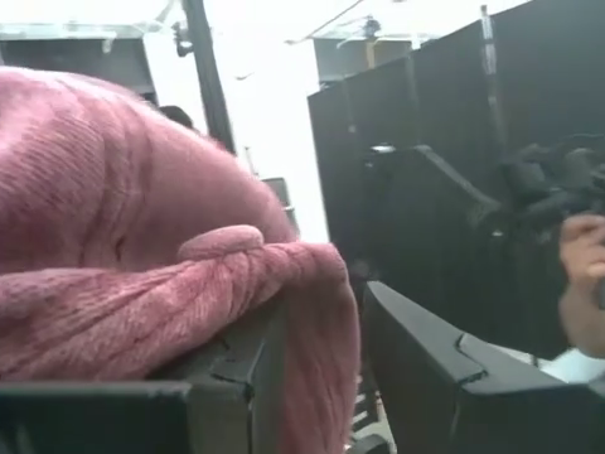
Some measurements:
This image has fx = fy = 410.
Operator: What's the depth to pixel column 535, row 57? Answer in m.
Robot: ~1.744 m
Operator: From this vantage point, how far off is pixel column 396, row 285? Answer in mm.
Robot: ~2933 mm
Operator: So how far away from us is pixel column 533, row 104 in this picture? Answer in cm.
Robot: ~180.4 cm
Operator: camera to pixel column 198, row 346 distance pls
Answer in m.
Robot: ~0.070 m
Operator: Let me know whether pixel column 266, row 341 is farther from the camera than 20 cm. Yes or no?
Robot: no
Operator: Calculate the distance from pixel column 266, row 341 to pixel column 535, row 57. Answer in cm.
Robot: ~207.3 cm
